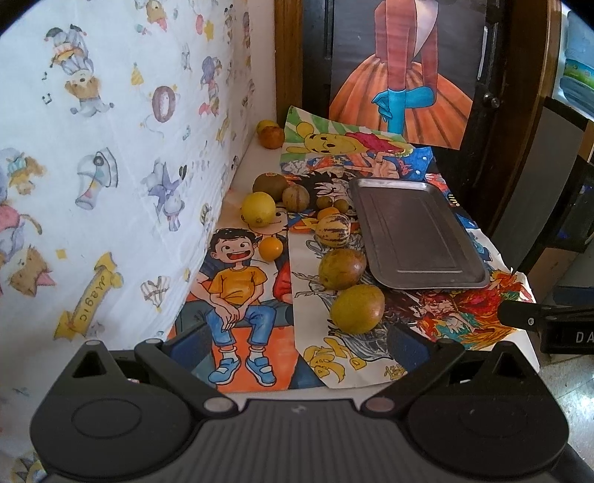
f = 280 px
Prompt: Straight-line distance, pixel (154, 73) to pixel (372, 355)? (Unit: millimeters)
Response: 345 mm

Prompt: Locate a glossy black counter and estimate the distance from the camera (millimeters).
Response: This photo doesn't show any glossy black counter.

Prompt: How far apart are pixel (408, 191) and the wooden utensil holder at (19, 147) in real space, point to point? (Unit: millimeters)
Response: I can't find the wooden utensil holder in this picture.

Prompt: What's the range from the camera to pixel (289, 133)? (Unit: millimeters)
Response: 698 mm

